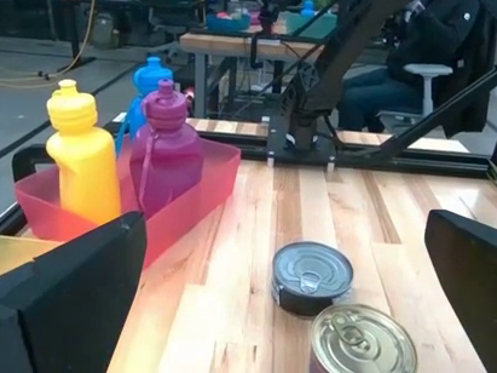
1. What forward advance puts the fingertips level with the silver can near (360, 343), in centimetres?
15.5 centimetres
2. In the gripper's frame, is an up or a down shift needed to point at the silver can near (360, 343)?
down
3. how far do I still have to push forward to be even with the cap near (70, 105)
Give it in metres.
0.294 metres
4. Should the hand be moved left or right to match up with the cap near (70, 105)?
left
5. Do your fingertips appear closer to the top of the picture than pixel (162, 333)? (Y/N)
Y
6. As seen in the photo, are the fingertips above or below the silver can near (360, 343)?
above
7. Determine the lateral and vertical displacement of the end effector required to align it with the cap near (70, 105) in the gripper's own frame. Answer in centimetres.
left 20.1 centimetres, down 2.8 centimetres
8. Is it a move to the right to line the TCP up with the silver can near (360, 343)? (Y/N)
Y
